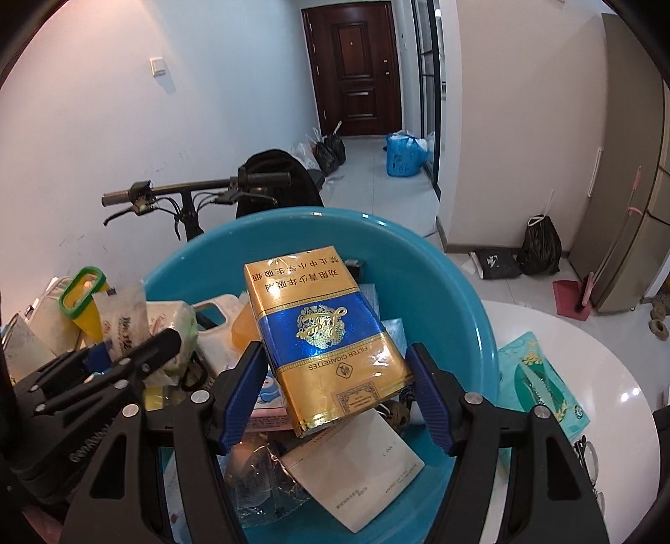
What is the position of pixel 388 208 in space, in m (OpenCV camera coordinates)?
(0.405, -0.528, 1.819)

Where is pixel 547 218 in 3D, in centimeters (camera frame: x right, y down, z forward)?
(118.9, -34.3, 103.6)

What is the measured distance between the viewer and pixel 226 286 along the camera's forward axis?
0.949ft

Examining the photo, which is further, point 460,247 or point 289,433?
point 460,247

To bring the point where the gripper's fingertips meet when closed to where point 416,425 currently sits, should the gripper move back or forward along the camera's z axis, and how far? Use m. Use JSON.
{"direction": "forward", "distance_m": 0.024}

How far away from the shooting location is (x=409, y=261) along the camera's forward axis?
0.22 meters

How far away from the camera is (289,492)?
107 millimetres

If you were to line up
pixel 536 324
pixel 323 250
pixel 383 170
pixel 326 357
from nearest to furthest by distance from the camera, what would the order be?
1. pixel 326 357
2. pixel 323 250
3. pixel 536 324
4. pixel 383 170

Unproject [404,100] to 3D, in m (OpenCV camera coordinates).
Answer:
(0.927, -2.361, 2.693)

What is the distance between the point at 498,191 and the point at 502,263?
39.1cm

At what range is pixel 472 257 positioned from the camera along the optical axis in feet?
4.18

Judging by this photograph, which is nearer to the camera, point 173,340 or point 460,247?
point 173,340

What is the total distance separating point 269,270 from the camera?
0.12m

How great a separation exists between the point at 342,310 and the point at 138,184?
600 mm

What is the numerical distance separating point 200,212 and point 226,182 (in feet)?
2.34

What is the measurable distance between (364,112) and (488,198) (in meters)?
2.74

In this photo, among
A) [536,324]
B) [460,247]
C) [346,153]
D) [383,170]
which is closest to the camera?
[536,324]

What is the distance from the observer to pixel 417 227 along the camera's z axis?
1.60 metres

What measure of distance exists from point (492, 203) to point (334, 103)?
2.89 m

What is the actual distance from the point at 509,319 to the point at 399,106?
3.63 metres

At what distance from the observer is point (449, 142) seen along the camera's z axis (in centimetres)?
109.7

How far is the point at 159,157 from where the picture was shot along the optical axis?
78.2 cm

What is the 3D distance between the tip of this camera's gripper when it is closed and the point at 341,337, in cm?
3.3

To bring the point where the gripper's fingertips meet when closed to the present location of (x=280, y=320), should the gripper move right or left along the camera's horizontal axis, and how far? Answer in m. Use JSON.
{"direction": "left", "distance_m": 0.022}

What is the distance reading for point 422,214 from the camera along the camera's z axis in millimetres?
1704

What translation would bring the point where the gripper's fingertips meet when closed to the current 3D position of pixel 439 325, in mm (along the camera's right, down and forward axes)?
(78, -2, 51)

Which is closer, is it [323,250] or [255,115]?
[323,250]
